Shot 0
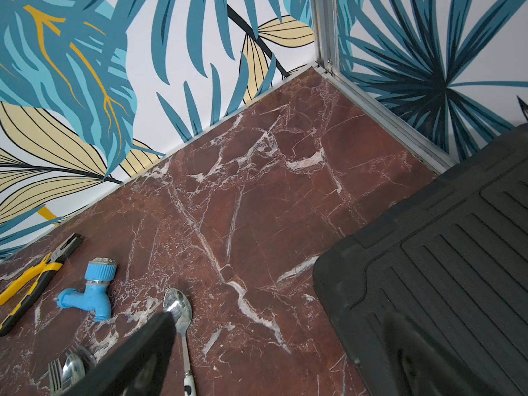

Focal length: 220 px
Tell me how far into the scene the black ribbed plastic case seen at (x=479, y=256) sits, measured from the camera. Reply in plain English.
Looks like 17.1 cm.
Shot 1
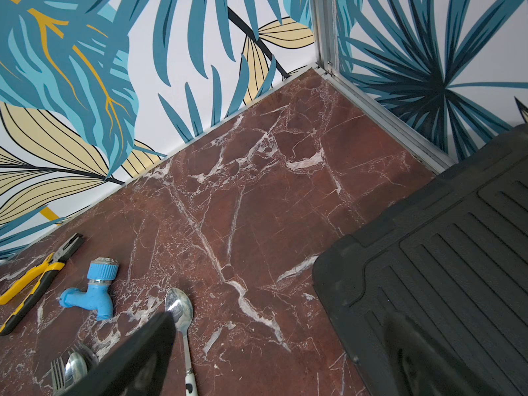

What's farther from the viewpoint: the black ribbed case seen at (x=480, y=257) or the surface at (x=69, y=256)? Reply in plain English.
It's the surface at (x=69, y=256).
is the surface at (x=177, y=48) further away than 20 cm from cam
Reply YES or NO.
YES
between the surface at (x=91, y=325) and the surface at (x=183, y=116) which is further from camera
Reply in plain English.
The surface at (x=183, y=116) is more distant.
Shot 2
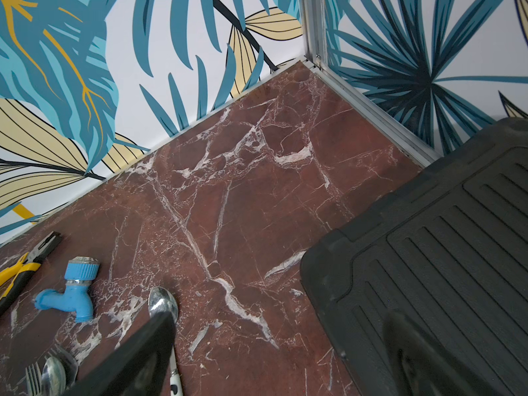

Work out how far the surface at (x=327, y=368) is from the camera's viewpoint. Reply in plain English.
Somewhere near 23.2 cm.
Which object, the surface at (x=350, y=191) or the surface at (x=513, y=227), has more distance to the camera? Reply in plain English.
The surface at (x=350, y=191) is deeper.
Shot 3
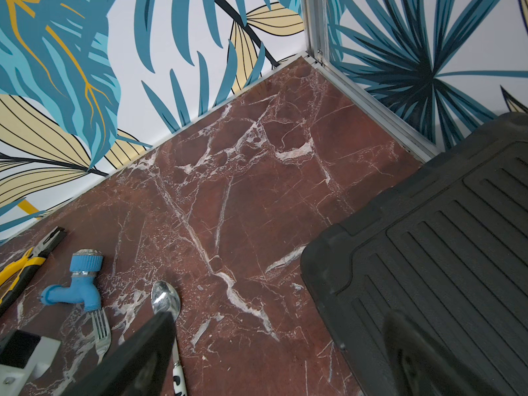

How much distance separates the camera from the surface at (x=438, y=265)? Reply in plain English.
Close to 17.4 cm.
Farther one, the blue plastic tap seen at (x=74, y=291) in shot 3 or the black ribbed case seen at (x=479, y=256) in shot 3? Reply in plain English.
The more distant is the blue plastic tap.
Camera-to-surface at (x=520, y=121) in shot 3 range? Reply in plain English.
Roughly 19.8 cm from the viewpoint.
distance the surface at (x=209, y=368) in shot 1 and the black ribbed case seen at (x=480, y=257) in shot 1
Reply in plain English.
Roughly 30.4 cm in a straight line.
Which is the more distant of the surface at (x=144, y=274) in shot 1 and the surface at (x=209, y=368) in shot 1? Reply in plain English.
The surface at (x=144, y=274) in shot 1, I'd say.
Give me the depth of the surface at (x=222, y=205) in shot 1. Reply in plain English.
38.1 cm.
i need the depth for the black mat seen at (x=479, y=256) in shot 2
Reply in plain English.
It's roughly 16.8 cm from the lens.
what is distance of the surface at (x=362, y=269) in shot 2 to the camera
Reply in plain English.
19.0 cm.
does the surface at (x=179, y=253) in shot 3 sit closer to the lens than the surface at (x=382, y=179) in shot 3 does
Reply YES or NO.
NO
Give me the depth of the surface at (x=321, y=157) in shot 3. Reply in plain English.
Roughly 34.1 cm.
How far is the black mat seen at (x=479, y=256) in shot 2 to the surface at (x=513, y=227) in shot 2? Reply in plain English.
My estimate is 3.7 cm.
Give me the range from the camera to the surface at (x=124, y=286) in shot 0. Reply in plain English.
I'd say 36.9 cm.
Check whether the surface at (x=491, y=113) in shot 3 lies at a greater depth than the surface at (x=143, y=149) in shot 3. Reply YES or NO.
NO
